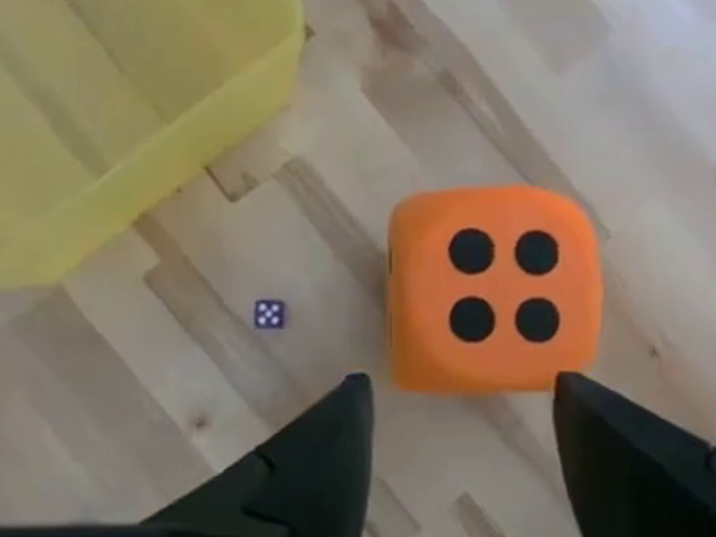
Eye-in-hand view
So is the orange die seen at (493, 249) left of the fingers, or right of them?
Options: right | left

right

Give the distance from the end effector fingertips to the tiny purple die seen at (267, 308).
Options: 66mm | 112mm | 191mm

191mm

